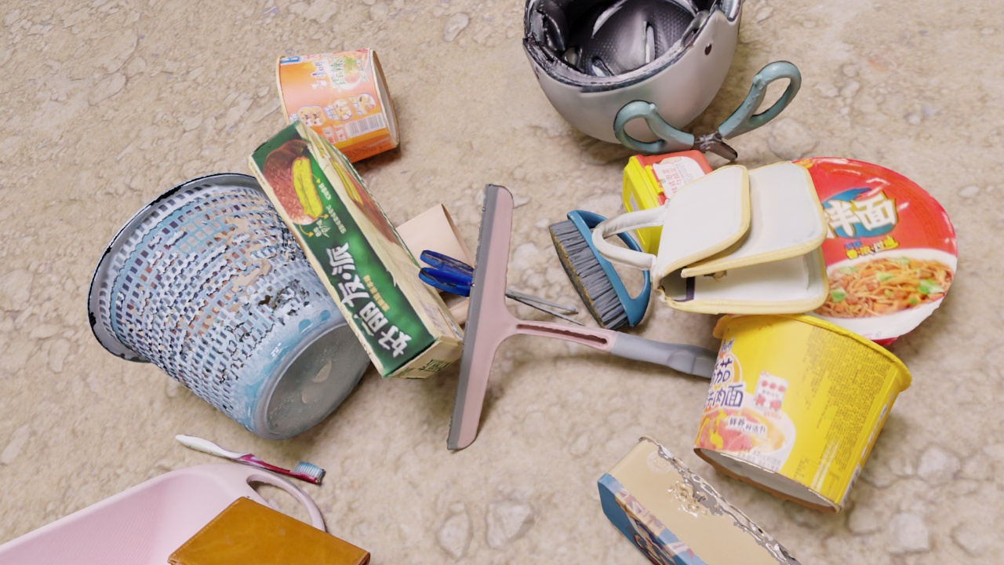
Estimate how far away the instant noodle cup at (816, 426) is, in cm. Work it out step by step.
Edge pixels: (714, 328), (894, 404)
Real span across the view ≈ 14.5 cm
Apparent span = √((894 − 714)² + (404 − 328)²) = 195 px
Focal length ≈ 720 px
Depth = focal length × real span / apparent span = 720 × 14.5 / 195 = 53.5 cm
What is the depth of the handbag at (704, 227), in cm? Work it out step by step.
Edge pixels: (594, 242), (826, 234)
Real span across the view ≈ 18.2 cm
Apparent span = √((826 − 594)² + (242 − 234)²) = 232 px
Depth = focal length × real span / apparent span = 720 × 18.2 / 232 = 56.5 cm
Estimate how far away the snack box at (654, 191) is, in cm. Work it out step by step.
Edge pixels: (703, 155), (641, 248)
Real span across the view ≈ 10.9 cm
Apparent span = √((703 − 641)² + (248 − 155)²) = 112 px
Depth = focal length × real span / apparent span = 720 × 10.9 / 112 = 70.1 cm
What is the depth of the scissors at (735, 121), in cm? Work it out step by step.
Edge pixels: (614, 135), (801, 83)
Real span across the view ≈ 18.2 cm
Apparent span = √((801 − 614)² + (135 − 83)²) = 194 px
Depth = focal length × real span / apparent span = 720 × 18.2 / 194 = 67.5 cm
